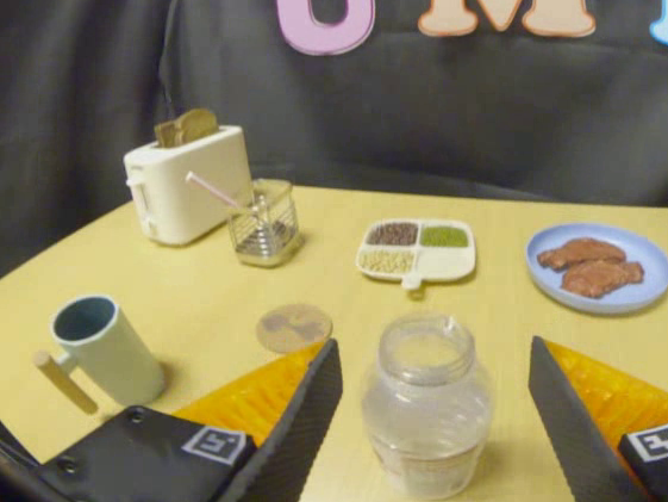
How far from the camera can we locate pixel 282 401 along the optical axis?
0.11 metres

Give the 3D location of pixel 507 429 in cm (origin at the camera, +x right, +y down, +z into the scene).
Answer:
(12.6, 17.5, 26.8)

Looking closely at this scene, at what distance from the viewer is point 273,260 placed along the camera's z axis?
53.7cm

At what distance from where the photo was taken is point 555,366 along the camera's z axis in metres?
0.11

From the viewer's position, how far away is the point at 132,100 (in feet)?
3.15

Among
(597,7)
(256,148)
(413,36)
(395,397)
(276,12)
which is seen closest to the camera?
(395,397)

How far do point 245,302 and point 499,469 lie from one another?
0.35m

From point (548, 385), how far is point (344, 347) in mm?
288

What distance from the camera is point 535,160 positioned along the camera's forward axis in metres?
0.68

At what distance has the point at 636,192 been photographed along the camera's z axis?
57.9 centimetres

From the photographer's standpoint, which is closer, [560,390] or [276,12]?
[560,390]

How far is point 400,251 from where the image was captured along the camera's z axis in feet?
1.65

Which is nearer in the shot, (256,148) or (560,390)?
(560,390)

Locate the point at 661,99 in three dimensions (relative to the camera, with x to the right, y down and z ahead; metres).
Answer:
(0.570, -0.300, 0.461)

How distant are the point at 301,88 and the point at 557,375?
945 millimetres

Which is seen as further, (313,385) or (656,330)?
(656,330)

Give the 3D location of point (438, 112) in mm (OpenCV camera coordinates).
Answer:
(207, -326, 736)

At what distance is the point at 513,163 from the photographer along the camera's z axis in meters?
0.71

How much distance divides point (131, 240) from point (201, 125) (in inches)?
10.99

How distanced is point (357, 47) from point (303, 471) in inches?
34.16

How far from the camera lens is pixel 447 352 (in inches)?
5.92

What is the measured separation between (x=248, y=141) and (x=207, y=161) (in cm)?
47.3

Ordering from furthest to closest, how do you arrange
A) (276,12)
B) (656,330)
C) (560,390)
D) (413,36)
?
(276,12) → (413,36) → (656,330) → (560,390)
